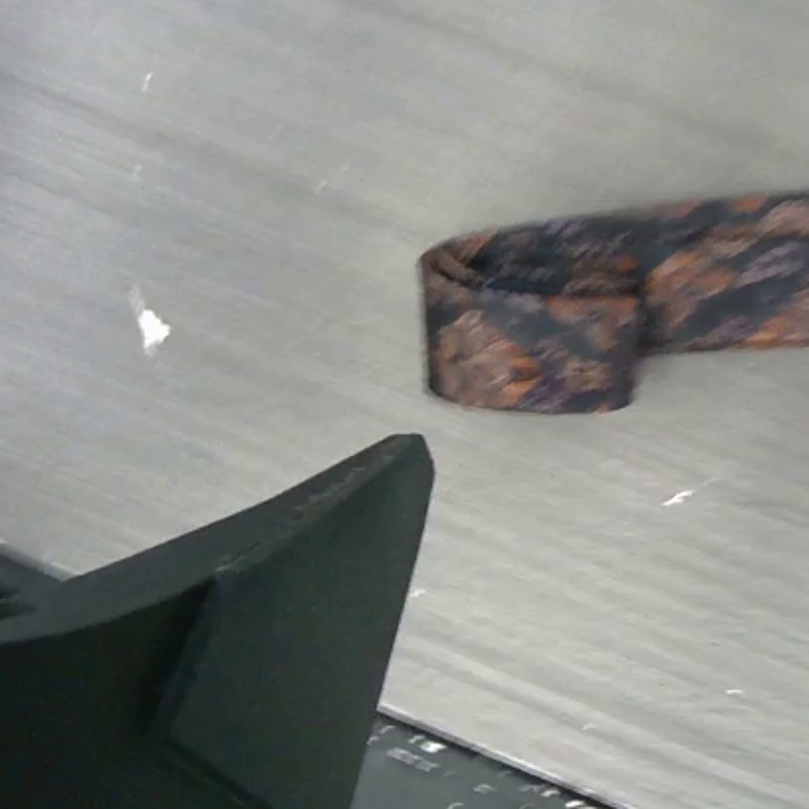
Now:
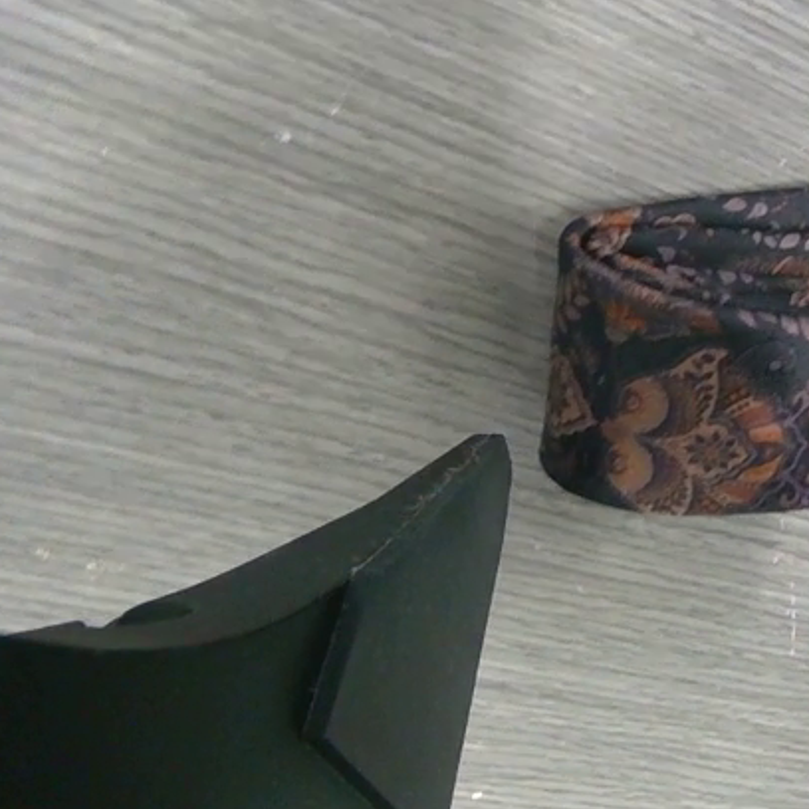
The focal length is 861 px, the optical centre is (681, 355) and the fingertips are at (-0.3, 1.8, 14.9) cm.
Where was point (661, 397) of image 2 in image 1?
[454, 338]
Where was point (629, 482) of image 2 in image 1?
[450, 388]
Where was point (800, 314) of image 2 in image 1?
[527, 291]
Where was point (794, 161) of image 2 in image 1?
[608, 192]
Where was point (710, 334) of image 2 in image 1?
[470, 301]
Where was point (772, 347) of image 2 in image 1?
[507, 311]
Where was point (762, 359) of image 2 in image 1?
[503, 318]
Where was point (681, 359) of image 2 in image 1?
[458, 316]
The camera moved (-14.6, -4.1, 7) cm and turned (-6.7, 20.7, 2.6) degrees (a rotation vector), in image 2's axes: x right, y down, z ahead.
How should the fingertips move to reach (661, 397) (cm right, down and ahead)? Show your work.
Same point in image 1: (454, 338)
Lens distortion: small
Corrected for the turn = (454, 338) rotated by (6.7, -20.7, -2.6) degrees = (60, 243)
Parallax in x = 60 − 661 = -601 px
Pixels from centre = 60 − 681 = -621 px
Depth = (focal length × move right − pixels from centre × move ahead) / parallax = (861 × (-14.6) − (-621) × 7) / (-601) = (-12570.6 − (-4347)) / (-601) = -8223.6 / (-601) = 13.7 cm
Right of the camera = (x − centre x) × depth / focal length = (661 − 681) × 13.7 / 861 = -0.3 cm
Down from the camera = (y − centre y) × depth / focal length = (397 − 355) × 13.7 / 861 = 0.7 cm
Offset = (right, down, depth) − fingertips = (-0.3, 0.7, 13.7) − (-0.3, 1.8, 14.9) = (0.0, -1.1, -1.2) cm
Between the fingers? maybe
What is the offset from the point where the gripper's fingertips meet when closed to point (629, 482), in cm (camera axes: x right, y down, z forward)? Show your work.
Same point in image 1: (450, 388)
Lens distortion: small
Corrected for the turn = (450, 388) rotated by (6.7, -20.7, -2.6) degrees = (61, 303)
Parallax in x = 61 − 629 = -568 px
Pixels from centre = 61 − 681 = -620 px
Depth = (focal length × move right − pixels from centre × move ahead) / parallax = (861 × (-14.6) − (-620) × 7) / (-568) = (-12570.6 − (-4340)) / (-568) = -8230.6 / (-568) = 14.5 cm
Right of the camera = (x − centre x) × depth / focal length = (629 − 681) × 14.5 / 861 = -0.9 cm
Down from the camera = (y − centre y) × depth / focal length = (482 − 355) × 14.5 / 861 = 2.1 cm
Offset = (right, down, depth) − fingertips = (-0.9, 2.1, 14.5) − (-0.3, 1.8, 14.9) = (-0.6, 0.3, -0.4) cm
Between the fingers? yes
